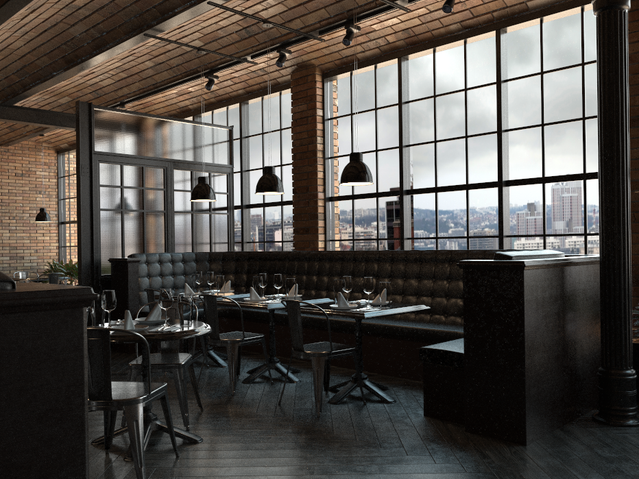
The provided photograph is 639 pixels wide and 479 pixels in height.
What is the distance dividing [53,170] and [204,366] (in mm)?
9091

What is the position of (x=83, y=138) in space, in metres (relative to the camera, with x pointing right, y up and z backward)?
(-2.91, 1.25, -7.47)

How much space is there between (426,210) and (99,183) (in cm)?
404

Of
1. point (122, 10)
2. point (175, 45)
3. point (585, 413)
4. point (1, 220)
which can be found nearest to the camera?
point (585, 413)

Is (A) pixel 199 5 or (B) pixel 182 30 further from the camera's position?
(B) pixel 182 30

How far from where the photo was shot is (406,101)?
7077 mm

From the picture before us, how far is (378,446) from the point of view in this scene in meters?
3.81

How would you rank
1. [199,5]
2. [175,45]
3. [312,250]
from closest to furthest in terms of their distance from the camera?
[199,5]
[175,45]
[312,250]

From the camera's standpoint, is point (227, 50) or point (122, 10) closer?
point (122, 10)

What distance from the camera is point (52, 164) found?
536 inches

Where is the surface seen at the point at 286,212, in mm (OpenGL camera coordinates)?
(-467, 374, -8518)

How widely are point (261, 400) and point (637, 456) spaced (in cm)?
273

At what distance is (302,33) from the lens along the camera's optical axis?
20.4ft

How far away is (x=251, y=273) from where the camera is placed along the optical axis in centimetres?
804

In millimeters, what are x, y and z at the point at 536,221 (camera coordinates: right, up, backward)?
(2130, 174, -6006)

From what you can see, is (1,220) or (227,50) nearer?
(227,50)

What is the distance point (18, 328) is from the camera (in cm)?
164

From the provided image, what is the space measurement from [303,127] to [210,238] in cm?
215

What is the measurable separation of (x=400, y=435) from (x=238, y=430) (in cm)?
110

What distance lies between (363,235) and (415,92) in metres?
1.80

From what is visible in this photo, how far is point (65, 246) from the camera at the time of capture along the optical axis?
13596mm

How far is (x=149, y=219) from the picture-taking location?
319 inches

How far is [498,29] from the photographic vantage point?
6.19 meters
